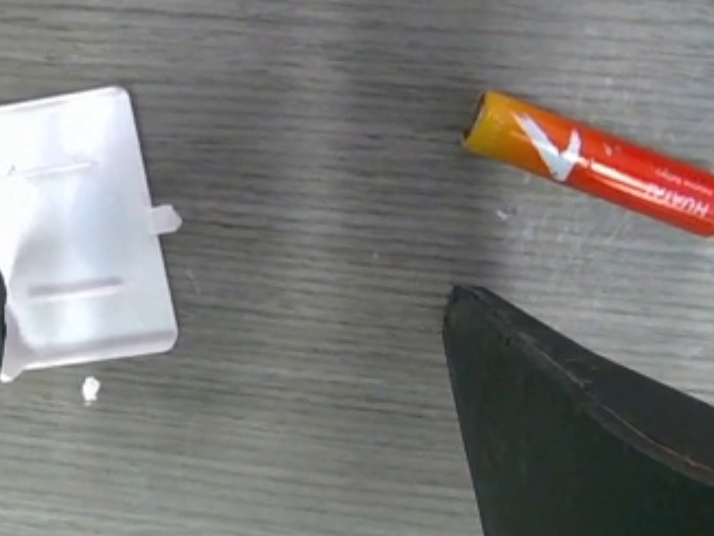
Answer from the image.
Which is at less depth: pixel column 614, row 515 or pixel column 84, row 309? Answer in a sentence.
Pixel column 614, row 515 sits closer.
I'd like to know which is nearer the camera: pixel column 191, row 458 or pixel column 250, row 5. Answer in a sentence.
Pixel column 250, row 5 is closer.
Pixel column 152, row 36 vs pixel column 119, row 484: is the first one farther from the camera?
no
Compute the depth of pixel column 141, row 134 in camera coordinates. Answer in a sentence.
That's 145 millimeters.
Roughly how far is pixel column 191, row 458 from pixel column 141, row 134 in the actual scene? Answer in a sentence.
My estimate is 63 millimeters.
